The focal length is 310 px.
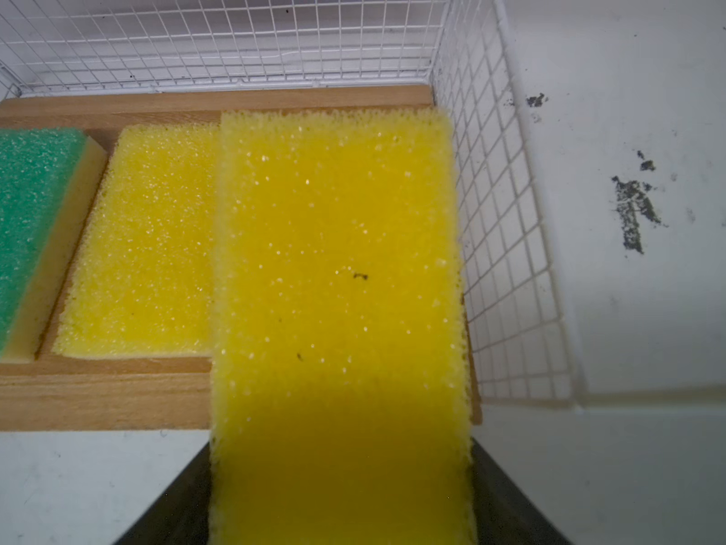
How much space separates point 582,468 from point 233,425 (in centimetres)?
15.7

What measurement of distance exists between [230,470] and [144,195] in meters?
0.13

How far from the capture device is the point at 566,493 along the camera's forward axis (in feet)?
0.47

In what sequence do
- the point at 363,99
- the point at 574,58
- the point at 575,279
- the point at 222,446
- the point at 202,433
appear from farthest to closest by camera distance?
1. the point at 574,58
2. the point at 363,99
3. the point at 575,279
4. the point at 202,433
5. the point at 222,446

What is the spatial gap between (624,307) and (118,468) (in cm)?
26.4

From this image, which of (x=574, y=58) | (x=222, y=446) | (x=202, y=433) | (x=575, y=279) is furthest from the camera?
(x=574, y=58)

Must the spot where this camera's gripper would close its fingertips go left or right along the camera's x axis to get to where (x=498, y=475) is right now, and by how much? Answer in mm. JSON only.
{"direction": "right", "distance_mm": 40}

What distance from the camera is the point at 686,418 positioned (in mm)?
156

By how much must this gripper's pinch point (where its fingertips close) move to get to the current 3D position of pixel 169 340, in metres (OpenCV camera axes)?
(-0.074, -0.022, 0.029)

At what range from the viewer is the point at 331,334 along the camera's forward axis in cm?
7.8

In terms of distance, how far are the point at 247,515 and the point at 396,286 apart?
6.3cm

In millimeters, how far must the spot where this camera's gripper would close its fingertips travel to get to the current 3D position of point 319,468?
21

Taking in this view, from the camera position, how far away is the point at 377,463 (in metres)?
0.07

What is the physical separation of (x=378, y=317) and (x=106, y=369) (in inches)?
5.55

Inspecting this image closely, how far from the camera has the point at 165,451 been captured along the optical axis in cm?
14.0

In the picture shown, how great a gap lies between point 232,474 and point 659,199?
0.842 ft

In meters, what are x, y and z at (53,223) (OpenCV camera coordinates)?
(-0.158, -0.023, 0.144)

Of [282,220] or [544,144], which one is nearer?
[282,220]

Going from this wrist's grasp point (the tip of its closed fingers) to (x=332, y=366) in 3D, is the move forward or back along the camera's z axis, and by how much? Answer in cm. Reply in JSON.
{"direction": "back", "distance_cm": 1.7}

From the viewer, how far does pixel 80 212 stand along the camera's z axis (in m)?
0.16

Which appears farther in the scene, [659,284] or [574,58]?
[574,58]

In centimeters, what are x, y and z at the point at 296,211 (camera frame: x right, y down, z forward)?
(-1.8, -1.5, 8.2)

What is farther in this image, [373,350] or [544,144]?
[544,144]

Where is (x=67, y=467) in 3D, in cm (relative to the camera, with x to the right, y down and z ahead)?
(-14.0, 8.6, 13.5)

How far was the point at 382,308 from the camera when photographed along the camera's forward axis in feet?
0.26

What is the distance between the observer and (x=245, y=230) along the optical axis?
0.08m

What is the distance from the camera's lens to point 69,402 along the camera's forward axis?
130 millimetres
